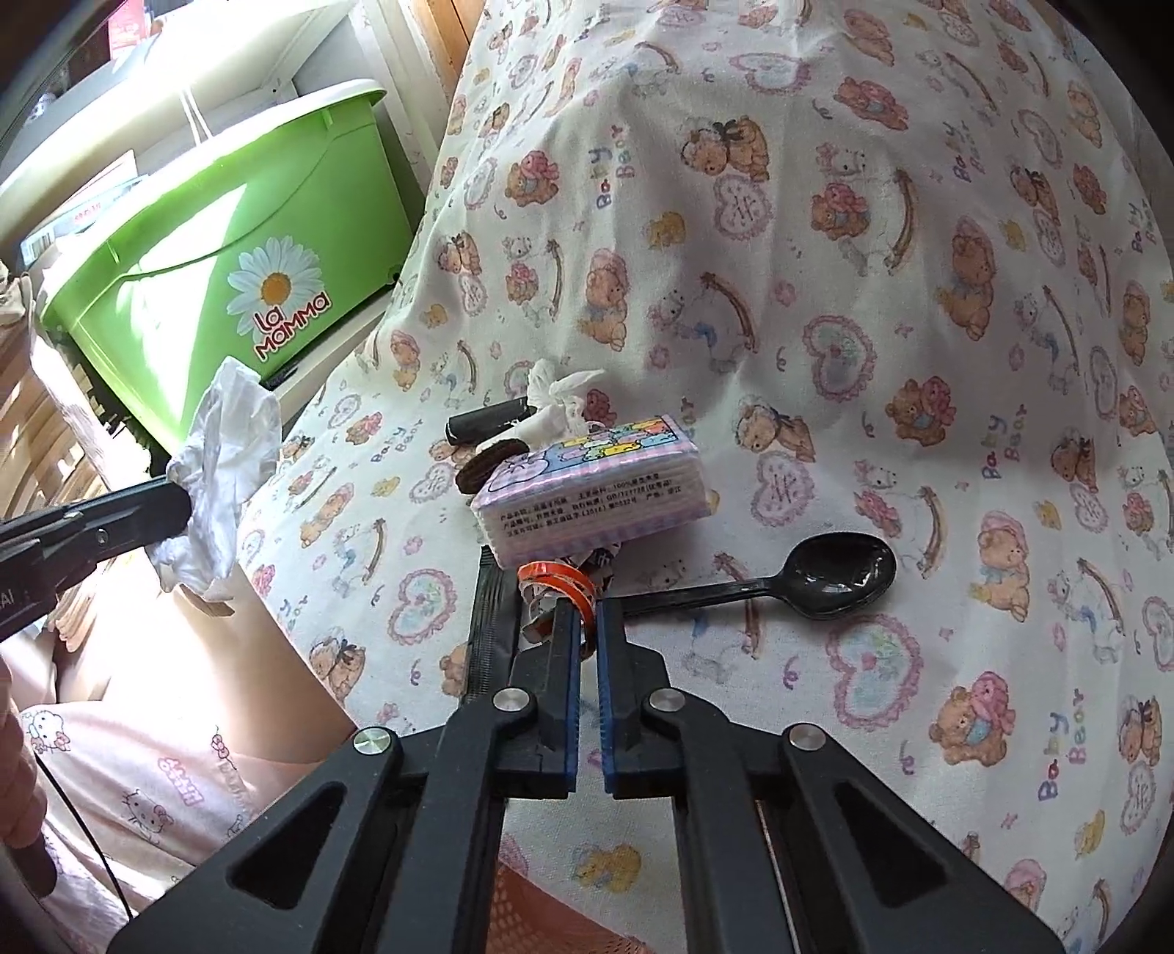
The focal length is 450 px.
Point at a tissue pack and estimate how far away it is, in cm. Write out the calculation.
Pixel: (629, 481)
Edges: (480, 523), (699, 460)
Apparent size = √((699 − 480)² + (523 − 460)²) = 228 px
Physical size ≈ 7.1 cm
Distance from the camera = focal length × physical size / apparent size = 450 × 7.1 / 228 = 14.0 cm
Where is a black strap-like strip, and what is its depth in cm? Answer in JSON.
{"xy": [495, 624], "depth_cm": 15.4}
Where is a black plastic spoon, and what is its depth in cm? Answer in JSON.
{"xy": [833, 574], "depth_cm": 12.5}
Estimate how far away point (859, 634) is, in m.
0.117
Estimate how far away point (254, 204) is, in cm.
28.2
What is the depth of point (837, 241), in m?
0.135
